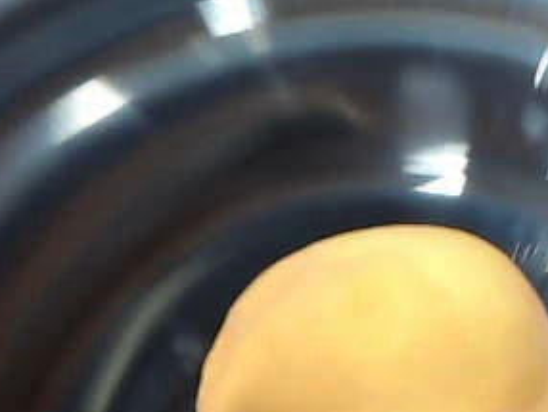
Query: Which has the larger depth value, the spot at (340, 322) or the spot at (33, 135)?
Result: spot at (33, 135)
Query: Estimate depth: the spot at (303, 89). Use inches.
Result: 7.6
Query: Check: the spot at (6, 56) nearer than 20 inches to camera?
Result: Yes.
